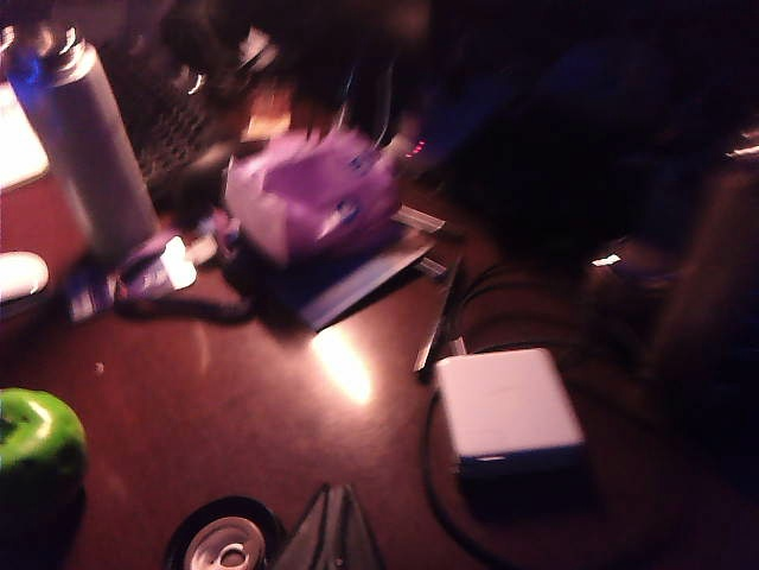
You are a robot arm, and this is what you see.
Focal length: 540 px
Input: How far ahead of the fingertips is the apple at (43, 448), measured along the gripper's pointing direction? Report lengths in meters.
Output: Around 0.141 meters forward.
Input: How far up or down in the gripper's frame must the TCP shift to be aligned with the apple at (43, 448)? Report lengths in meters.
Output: Move 0.152 meters down.
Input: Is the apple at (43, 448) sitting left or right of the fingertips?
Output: Left, that's it.
